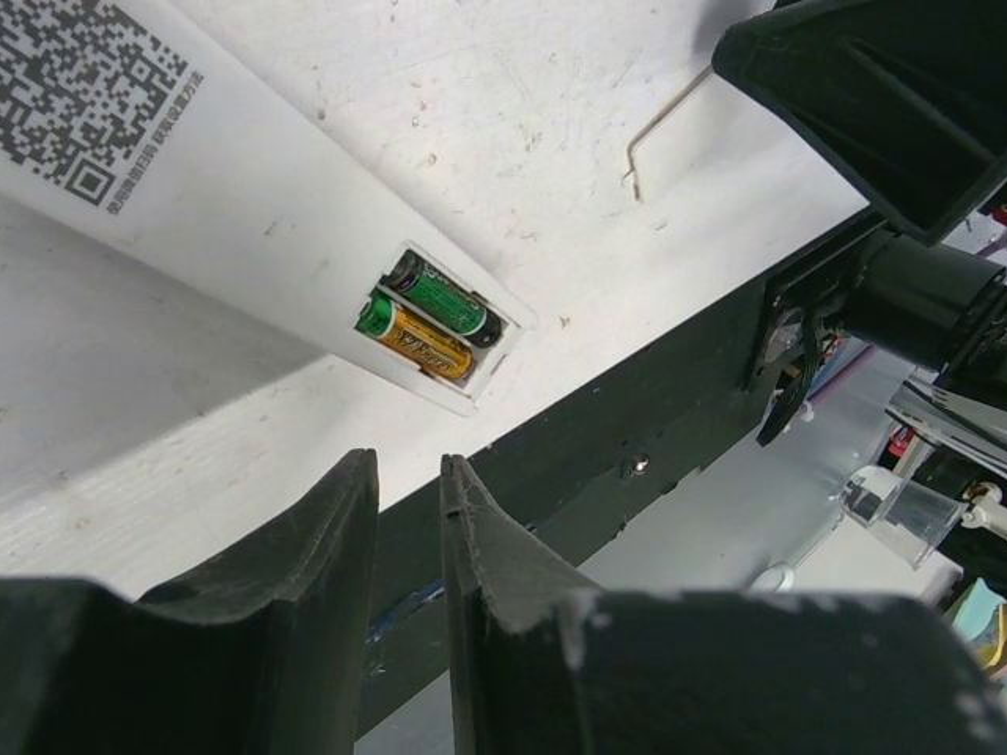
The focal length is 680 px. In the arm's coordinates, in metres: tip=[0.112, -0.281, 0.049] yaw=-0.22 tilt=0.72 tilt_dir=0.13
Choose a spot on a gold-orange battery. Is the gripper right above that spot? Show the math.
Gold-orange battery: at (387, 321)
Going straight down, the gripper lands at: (311, 375)
Offset right in the picture ≈ 0.010 m
Offset up in the picture ≈ 0.022 m
Picture right, in the arm's axes = (cos(yaw), sin(yaw)) = (cos(-0.22), sin(-0.22)) = (0.976, -0.218)
Picture up, in the arm's axes = (-sin(yaw), cos(yaw)) = (0.218, 0.976)
Move = offset right * picture right + offset up * picture up = 0.010 * (0.976, -0.218) + 0.022 * (0.218, 0.976) = (0.015, 0.019) m
Goal = tip + move = (0.112, -0.281) + (0.015, 0.019) = (0.127, -0.262) m
Length of the move = sqrt(0.015^2 + 0.019^2) = 0.024 m
Lined up (within 0.02 m)? 0.024 >= 0.02, so no
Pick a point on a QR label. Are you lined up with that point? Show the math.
QR label: at (54, 77)
Going straight down, the gripper lands at: (311, 375)
Offset right in the picture ≈ -0.042 m
Offset up in the picture ≈ 0.083 m
Picture right, in the arm's axes = (cos(yaw), sin(yaw)) = (cos(-0.22), sin(-0.22)) = (0.976, -0.218)
Picture up, in the arm's axes = (-sin(yaw), cos(yaw)) = (0.218, 0.976)
Move = offset right * picture right + offset up * picture up = -0.042 * (0.976, -0.218) + 0.083 * (0.218, 0.976) = (-0.023, 0.090) m
Goal = tip + move = (0.112, -0.281) + (-0.023, 0.090) = (0.089, -0.191) m
Length of the move = sqrt((-0.023)^2 + 0.090^2) = 0.093 m
Lined up (within 0.02 m)? 0.093 >= 0.02, so no
